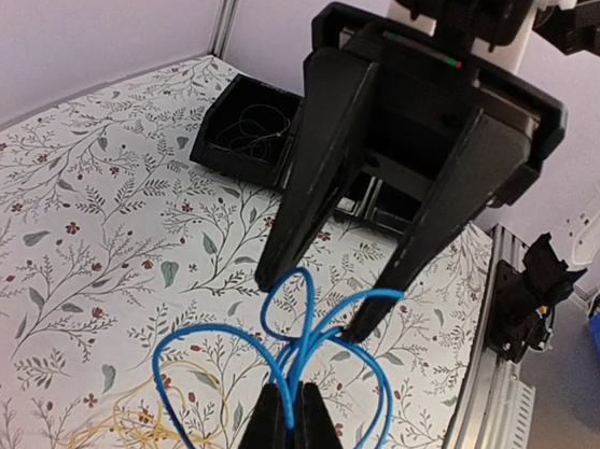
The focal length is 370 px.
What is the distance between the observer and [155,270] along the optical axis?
36.7 cm

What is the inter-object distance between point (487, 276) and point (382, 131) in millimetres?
516

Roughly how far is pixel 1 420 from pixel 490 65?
403mm

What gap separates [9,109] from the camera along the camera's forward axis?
42.0 centimetres

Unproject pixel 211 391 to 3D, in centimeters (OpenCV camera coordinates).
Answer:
(-7.9, 15.3, 30.6)

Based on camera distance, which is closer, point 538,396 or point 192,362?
point 192,362

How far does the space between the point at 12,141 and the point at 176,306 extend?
0.344 metres

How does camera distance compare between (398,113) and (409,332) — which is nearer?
(398,113)

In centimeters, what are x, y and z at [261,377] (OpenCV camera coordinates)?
(-3.7, 14.8, 33.3)

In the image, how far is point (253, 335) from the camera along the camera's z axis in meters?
0.360

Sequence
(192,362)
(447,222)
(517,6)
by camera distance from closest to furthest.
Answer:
1. (517,6)
2. (447,222)
3. (192,362)

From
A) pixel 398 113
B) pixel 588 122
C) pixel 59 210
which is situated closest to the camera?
pixel 398 113

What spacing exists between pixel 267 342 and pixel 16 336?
0.822 feet

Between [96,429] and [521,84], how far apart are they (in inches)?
14.18

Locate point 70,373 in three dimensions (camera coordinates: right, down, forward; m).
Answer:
(-0.202, 0.135, 0.265)

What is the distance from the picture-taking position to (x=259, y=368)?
0.338 metres

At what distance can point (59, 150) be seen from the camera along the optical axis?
1.374 ft

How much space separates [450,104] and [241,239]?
1.148 feet

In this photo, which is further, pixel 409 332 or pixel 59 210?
pixel 409 332

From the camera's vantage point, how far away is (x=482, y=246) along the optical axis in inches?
23.83

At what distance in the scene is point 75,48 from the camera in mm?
468

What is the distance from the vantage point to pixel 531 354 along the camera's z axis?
467 millimetres

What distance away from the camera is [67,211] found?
1.204ft
